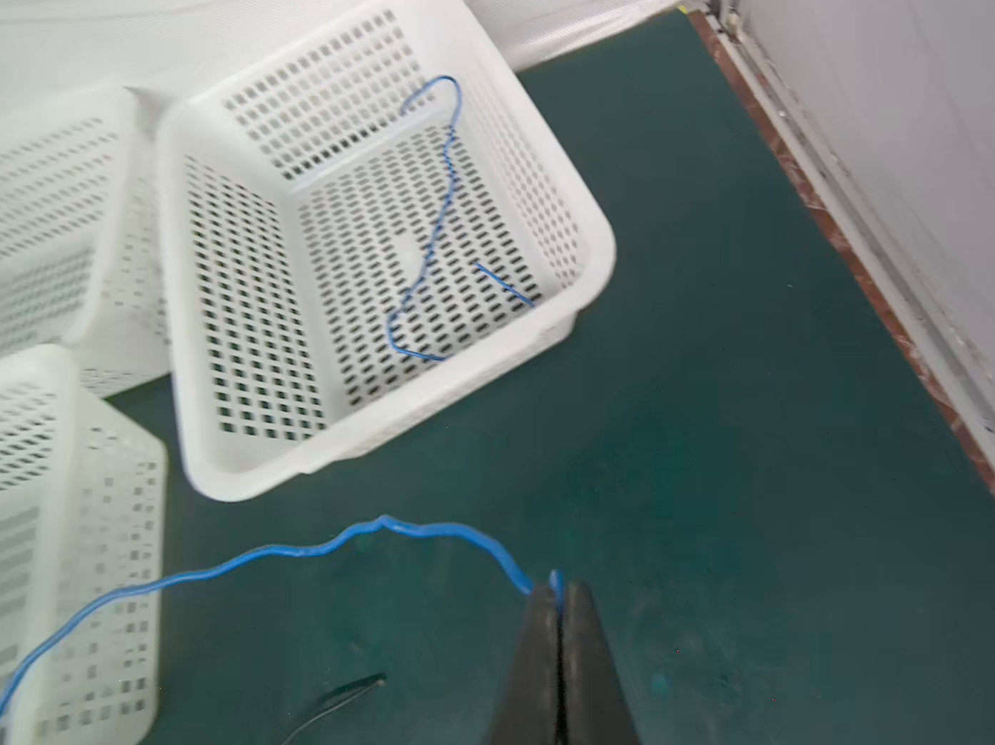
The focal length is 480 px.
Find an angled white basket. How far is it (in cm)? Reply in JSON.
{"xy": [595, 235], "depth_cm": 27.1}
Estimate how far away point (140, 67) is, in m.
0.422
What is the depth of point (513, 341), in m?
0.254
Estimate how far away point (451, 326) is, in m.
0.382
